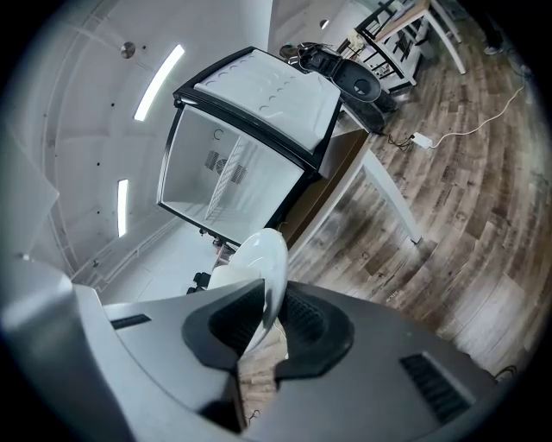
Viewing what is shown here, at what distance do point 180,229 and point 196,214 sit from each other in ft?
18.299

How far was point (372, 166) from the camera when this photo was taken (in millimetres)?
333

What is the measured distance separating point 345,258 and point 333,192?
2.899 ft

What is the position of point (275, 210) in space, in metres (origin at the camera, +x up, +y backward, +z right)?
(0.030, -0.456, 0.002)

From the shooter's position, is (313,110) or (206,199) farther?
(206,199)

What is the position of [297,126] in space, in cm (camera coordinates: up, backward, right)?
(23.4, -28.8, 5.6)

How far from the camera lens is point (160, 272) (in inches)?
129.14

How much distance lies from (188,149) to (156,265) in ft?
16.478

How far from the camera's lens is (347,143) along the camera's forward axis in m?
0.315

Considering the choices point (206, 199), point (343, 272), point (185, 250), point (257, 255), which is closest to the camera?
point (257, 255)

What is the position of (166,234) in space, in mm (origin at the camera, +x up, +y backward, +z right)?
(-612, -4249, -4289)

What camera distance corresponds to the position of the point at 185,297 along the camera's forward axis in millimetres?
62

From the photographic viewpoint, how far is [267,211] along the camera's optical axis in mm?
508

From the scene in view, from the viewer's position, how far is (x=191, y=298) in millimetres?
62

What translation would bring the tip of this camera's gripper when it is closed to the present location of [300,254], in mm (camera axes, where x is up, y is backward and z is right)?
(-392, -1486, 328)

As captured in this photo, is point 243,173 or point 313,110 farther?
point 243,173

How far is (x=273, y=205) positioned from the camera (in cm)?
47.8

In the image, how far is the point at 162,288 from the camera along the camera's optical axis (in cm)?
299.3

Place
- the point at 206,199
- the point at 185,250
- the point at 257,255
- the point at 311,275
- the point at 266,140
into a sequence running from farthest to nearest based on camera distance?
1. the point at 185,250
2. the point at 311,275
3. the point at 206,199
4. the point at 266,140
5. the point at 257,255

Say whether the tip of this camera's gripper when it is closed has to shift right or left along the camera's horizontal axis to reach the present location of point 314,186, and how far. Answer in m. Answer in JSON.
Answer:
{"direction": "right", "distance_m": 0.128}

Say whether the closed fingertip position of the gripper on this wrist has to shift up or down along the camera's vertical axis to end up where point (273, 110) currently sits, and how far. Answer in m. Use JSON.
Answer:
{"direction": "up", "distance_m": 0.352}

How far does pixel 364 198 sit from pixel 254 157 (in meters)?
1.087

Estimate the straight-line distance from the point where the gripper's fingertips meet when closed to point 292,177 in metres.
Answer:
0.363

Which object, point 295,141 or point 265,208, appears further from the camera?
point 265,208

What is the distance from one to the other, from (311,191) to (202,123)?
1.529 feet

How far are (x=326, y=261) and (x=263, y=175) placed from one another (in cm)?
100.4

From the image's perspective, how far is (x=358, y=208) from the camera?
110.7 cm
